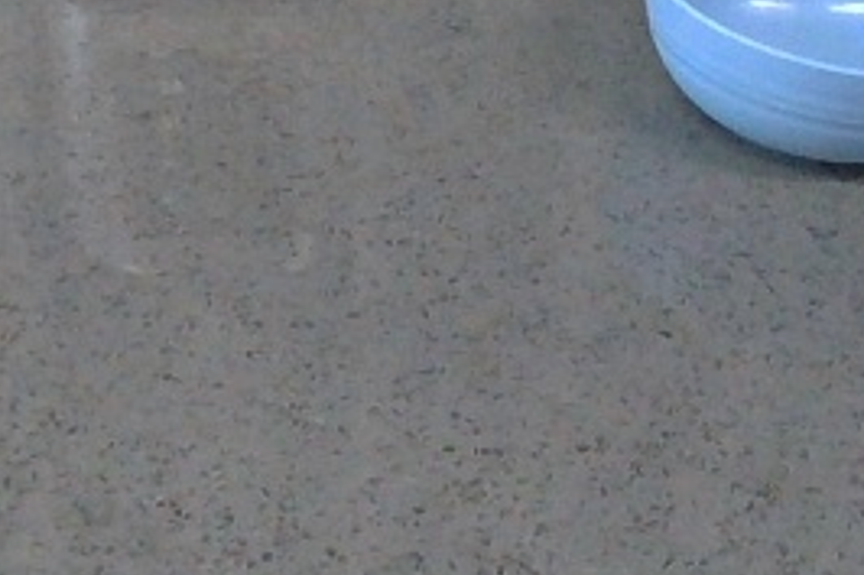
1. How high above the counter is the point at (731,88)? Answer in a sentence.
It's 3.6 cm up.
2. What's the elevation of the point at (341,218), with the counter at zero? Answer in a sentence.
It's 0.0 cm up.
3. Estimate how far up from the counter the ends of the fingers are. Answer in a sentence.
I'd estimate 17.9 cm.
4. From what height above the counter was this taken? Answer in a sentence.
It's 25.1 cm up.
